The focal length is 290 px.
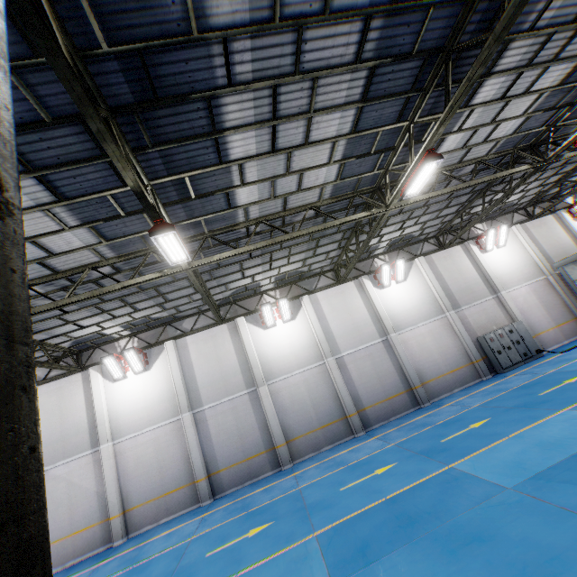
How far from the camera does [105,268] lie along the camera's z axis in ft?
32.1

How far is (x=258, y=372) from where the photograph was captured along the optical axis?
50.8ft

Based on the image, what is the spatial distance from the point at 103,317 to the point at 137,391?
4.50 metres

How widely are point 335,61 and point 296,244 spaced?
7.69 metres

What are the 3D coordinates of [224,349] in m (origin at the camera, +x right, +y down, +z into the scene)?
(-3.53, 3.38, 16.03)

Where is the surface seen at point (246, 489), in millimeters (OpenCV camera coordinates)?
(-1909, 9178, 13141)

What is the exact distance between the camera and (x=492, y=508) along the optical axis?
18.2 ft

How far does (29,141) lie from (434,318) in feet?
61.7

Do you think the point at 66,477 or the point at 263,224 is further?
the point at 66,477

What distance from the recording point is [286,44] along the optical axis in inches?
215

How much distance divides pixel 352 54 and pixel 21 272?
23.9ft

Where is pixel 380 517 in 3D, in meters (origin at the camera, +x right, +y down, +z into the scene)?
(2.13, 5.33, 6.71)

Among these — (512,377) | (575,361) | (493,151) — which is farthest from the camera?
(512,377)

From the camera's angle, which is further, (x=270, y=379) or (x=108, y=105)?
(x=270, y=379)

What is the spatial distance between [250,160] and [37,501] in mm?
7792

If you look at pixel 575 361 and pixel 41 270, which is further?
pixel 575 361

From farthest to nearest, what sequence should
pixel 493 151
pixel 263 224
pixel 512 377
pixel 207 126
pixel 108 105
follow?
pixel 512 377 > pixel 493 151 > pixel 263 224 > pixel 207 126 > pixel 108 105

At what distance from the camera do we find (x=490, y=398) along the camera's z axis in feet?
40.5

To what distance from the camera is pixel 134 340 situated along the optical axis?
15930 millimetres

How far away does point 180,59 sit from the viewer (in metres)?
5.07

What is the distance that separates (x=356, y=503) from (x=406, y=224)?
43.3 feet

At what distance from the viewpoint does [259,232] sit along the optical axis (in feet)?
36.7

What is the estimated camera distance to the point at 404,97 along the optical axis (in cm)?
769
